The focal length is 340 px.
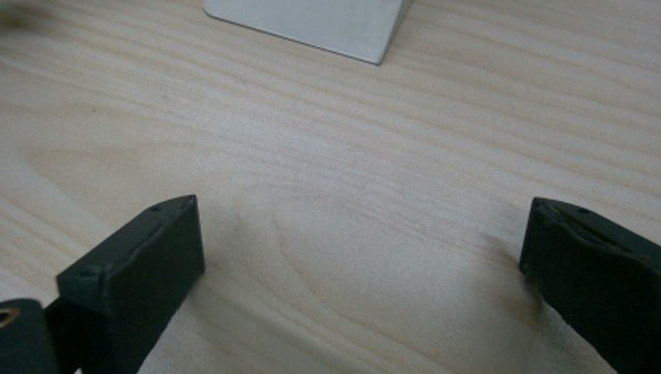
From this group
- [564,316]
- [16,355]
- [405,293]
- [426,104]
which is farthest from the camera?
[426,104]

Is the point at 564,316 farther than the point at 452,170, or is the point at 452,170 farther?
the point at 452,170

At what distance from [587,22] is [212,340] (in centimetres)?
18.8

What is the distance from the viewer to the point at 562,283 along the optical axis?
70mm

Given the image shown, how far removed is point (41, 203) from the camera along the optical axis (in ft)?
0.347

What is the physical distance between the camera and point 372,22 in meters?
0.140

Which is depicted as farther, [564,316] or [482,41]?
[482,41]

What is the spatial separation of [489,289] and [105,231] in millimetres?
112

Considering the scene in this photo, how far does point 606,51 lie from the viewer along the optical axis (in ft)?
0.453

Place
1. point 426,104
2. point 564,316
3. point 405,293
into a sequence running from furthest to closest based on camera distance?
point 426,104 > point 405,293 > point 564,316

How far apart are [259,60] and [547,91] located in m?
0.111

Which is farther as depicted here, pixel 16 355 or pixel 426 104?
pixel 426 104

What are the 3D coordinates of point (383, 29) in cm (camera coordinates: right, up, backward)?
(2.2, 6.4, -13.8)

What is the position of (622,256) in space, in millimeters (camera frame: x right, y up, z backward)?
(48, -12, -56)

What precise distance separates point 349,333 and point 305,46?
109 mm

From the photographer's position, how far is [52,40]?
0.140 m

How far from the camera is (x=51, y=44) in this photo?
0.139 meters

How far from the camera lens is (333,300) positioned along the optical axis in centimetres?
9.3

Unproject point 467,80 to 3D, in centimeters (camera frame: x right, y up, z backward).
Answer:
(5.2, 4.0, -13.0)

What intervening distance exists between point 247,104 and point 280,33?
0.038m

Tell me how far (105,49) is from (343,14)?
98 mm

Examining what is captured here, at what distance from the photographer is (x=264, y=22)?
14.4cm

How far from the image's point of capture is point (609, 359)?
60 mm
